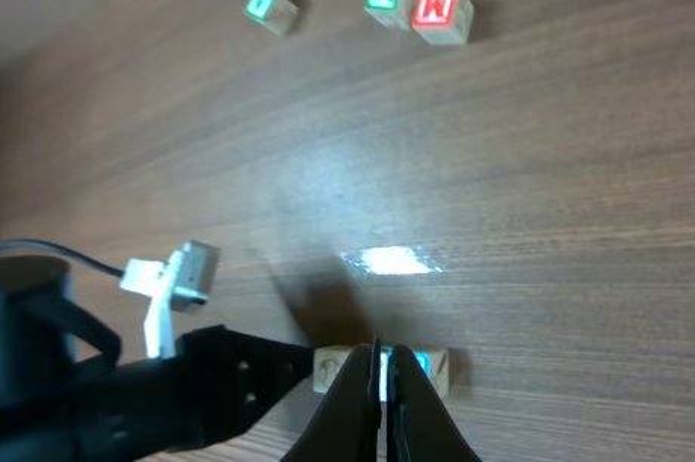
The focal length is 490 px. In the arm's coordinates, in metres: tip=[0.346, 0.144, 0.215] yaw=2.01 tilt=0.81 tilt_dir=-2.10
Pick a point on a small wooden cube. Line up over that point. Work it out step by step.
Small wooden cube: pixel (271, 9)
Spot straight below the gripper: (579, 319)
Gap right in the picture ≈ -0.237 m
Gap up in the picture ≈ 0.259 m
Picture right, in the arm's axes = (cos(yaw), sin(yaw)) = (cos(2.01), sin(2.01)) = (-0.425, 0.905)
Picture up, in the arm's axes = (-sin(yaw), cos(yaw)) = (-0.905, -0.425)
Move = gap right · picture right + gap up · picture up = -0.237 · (-0.425, 0.905) + 0.259 · (-0.905, -0.425) = (-0.134, -0.325) m
Target = tip + move = (0.346, 0.144) + (-0.134, -0.325) = (0.212, -0.181) m
Length of the move = √((-0.134)² + (-0.325)²) = 0.352 m
Lined up already (within 0.02 m)? 0.352 ≥ 0.02, so no
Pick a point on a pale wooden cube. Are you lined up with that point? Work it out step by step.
Pale wooden cube: pixel (444, 8)
Spot straight below the gripper: (579, 319)
Gap right in the picture ≈ -0.068 m
Gap up in the picture ≈ 0.205 m
Picture right, in the arm's axes = (cos(yaw), sin(yaw)) = (cos(2.01), sin(2.01)) = (-0.425, 0.905)
Picture up, in the arm's axes = (-sin(yaw), cos(yaw)) = (-0.905, -0.425)
Move = gap right · picture right + gap up · picture up = -0.068 · (-0.425, 0.905) + 0.205 · (-0.905, -0.425) = (-0.157, -0.149) m
Target = tip + move = (0.346, 0.144) + (-0.157, -0.149) = (0.189, -0.005) m
Length of the move = √((-0.157)² + (-0.149)²) = 0.216 m
Lined up (within 0.02 m)? 0.216 ≥ 0.02, so no
